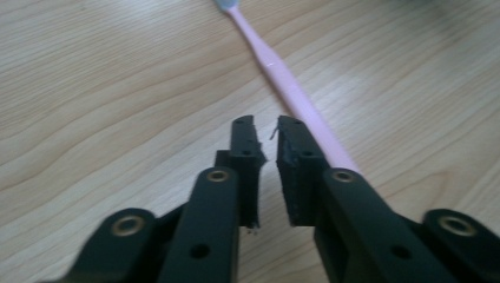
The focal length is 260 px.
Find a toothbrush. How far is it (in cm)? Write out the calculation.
Pixel: (275, 67)
Edge pixels: (278, 91), (295, 80)
Size in pixels = √((295 - 278)² + (91 - 80)²) = 20 px
True size ≈ 1.2 cm
Depth = focal length · true size / size in pixels = 260 · 1.2 / 20 = 15.6 cm
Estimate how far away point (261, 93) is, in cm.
15.0
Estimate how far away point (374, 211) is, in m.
0.06
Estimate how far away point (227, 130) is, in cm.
14.0
